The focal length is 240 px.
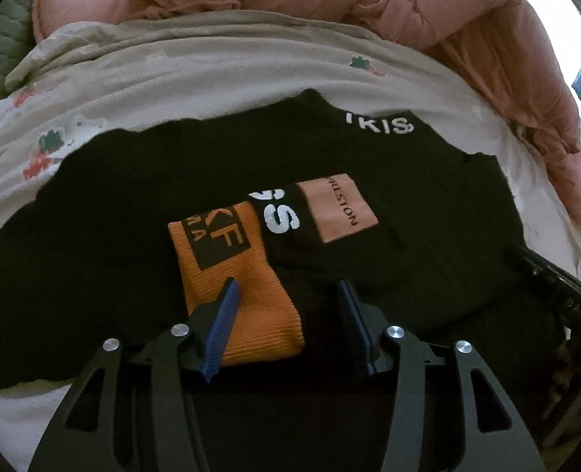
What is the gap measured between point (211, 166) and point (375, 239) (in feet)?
0.37

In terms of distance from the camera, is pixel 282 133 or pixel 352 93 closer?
pixel 282 133

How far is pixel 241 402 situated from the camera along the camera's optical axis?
88 millimetres

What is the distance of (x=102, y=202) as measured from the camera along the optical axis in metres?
0.11

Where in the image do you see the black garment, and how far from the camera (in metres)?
[129,212], 0.116 metres

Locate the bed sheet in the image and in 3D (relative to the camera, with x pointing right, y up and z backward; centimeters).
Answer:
(169, 67), at (-14.6, 20.2, -21.2)

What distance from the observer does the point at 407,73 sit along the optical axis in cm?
33.4

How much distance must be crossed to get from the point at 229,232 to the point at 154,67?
262 mm

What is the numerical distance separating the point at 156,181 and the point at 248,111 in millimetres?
104

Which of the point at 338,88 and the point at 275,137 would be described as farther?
the point at 338,88

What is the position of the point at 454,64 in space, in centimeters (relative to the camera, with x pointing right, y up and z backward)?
(40.3, 41.2, -37.3)

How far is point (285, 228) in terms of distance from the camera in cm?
13.3

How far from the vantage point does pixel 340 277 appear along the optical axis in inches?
4.94

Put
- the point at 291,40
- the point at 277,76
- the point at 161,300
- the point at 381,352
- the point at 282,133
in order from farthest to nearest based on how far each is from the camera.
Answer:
the point at 291,40
the point at 277,76
the point at 282,133
the point at 161,300
the point at 381,352

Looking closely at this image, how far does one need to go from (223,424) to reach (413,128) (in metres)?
0.30

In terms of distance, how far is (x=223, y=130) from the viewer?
6.53 inches

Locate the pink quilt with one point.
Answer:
(463, 19)

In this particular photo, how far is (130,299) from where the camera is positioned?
3.82 inches

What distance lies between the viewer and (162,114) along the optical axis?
17.4cm

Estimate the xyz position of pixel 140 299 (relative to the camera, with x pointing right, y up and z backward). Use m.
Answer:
(-0.073, -0.032, -0.099)
